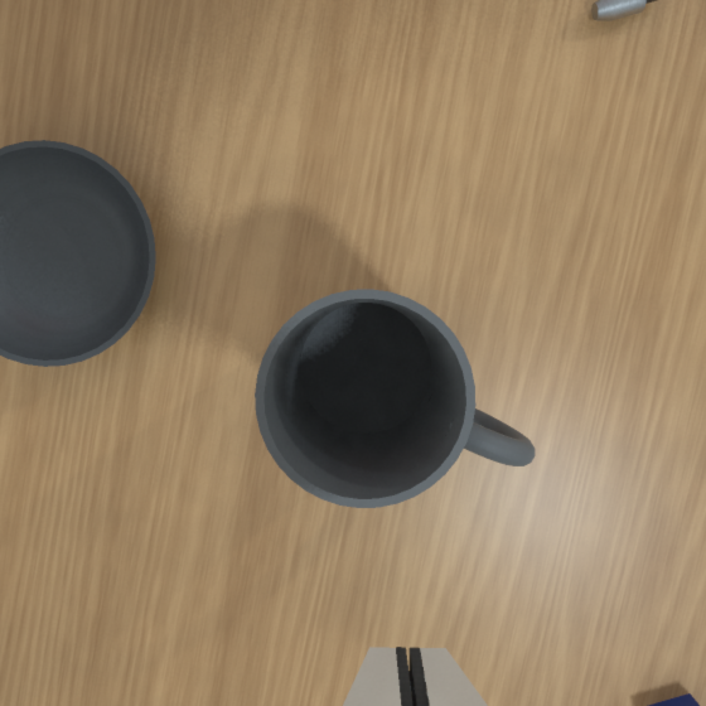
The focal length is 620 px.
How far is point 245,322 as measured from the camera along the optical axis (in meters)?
0.314

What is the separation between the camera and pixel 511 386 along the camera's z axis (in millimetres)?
313

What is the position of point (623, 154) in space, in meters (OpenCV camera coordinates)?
(0.132, -0.097, 0.304)

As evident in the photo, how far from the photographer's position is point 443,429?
231 millimetres

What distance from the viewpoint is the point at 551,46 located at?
301 mm

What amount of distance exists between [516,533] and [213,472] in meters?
0.159

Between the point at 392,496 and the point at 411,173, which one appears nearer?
the point at 392,496

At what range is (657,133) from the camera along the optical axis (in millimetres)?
303

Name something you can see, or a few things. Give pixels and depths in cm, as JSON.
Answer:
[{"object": "mug", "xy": [373, 401], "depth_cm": 31.1}, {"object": "plug", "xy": [617, 9], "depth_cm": 28.9}, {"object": "bowl", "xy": [68, 254], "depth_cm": 30.9}]

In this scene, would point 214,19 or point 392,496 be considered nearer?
point 392,496

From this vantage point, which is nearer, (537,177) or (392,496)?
(392,496)

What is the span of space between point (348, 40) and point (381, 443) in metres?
0.195

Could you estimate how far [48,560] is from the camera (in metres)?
0.325

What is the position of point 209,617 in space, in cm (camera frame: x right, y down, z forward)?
(-7.5, 13.8, 32.5)

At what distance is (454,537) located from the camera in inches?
12.56

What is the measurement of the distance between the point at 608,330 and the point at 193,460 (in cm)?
22.0

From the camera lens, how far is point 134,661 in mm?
328

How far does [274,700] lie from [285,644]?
3.1 centimetres
